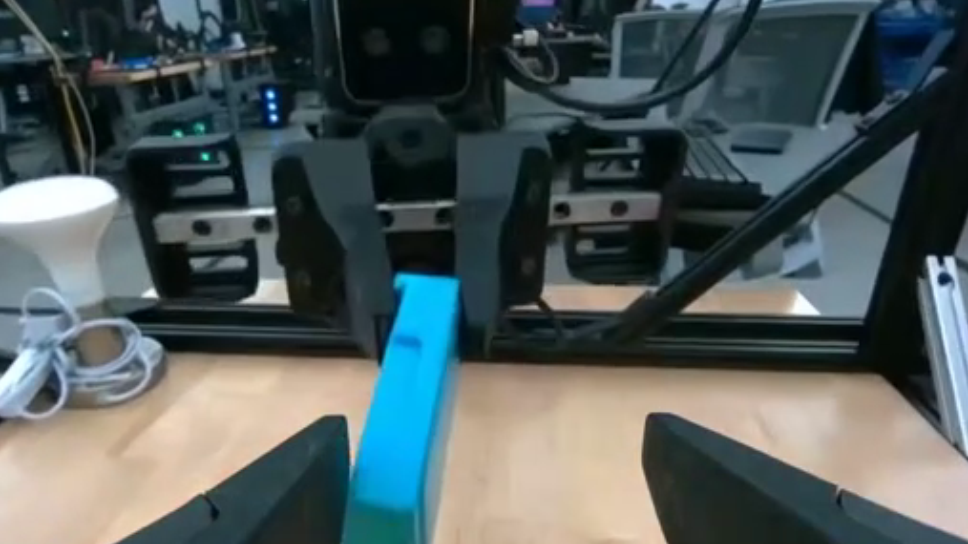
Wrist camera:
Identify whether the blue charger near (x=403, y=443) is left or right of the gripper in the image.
Left!
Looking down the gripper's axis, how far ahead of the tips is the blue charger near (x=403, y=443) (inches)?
0.3 inches or so.
